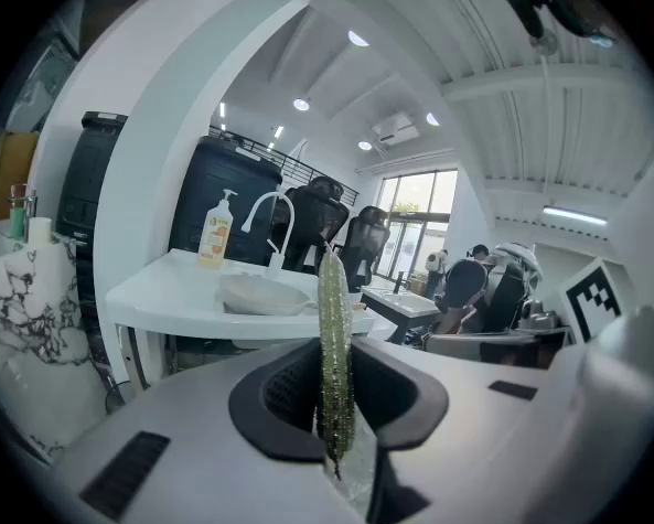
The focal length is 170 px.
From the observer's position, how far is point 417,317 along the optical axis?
82.8 centimetres

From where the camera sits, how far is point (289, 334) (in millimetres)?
400

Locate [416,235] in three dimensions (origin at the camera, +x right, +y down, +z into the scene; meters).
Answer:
(3.125, -0.931, 5.333)

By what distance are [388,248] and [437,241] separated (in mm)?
1813

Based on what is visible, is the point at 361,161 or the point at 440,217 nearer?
the point at 440,217

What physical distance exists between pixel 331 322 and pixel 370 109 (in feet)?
20.714

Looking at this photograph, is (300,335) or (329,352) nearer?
(329,352)

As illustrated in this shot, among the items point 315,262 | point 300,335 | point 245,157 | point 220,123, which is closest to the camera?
point 300,335

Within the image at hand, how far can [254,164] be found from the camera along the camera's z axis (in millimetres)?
727

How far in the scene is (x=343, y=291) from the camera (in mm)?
107

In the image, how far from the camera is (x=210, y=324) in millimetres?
306

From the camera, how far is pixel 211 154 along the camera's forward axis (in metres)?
0.612

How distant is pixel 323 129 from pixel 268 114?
1.993m

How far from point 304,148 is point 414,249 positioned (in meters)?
5.270

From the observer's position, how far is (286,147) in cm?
495.9

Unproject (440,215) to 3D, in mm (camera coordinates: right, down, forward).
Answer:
(3683, -1513, 4634)

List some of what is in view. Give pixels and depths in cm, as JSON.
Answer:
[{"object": "pan", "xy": [264, 296], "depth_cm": 64.6}, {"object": "scrubber", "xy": [334, 357], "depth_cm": 9.0}]

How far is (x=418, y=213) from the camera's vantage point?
5.287m
